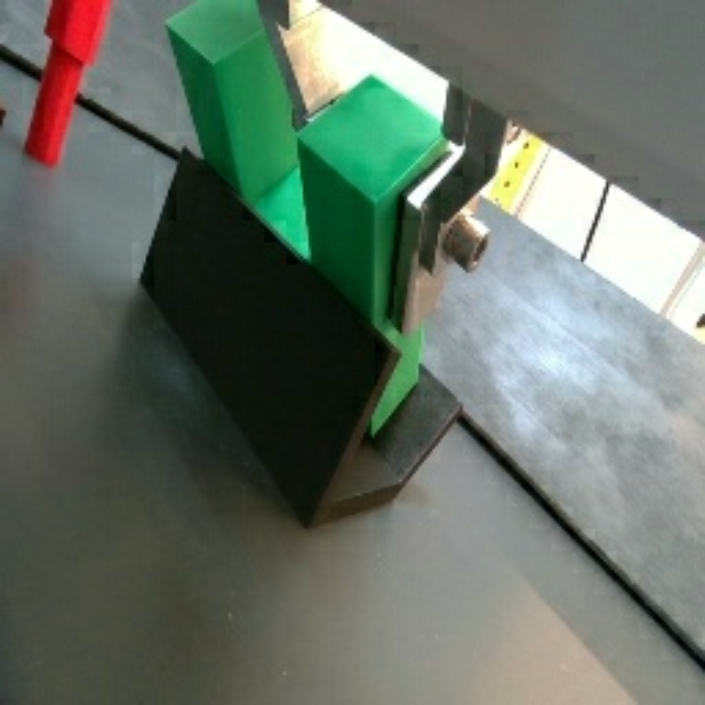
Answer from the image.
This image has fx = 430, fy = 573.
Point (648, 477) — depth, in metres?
About 0.307 m.
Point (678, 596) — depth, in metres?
About 0.268 m.
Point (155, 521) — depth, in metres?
About 0.099 m.
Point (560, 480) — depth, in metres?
About 0.309 m.
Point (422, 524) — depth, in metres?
About 0.178 m.
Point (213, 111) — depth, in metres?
About 0.150 m.
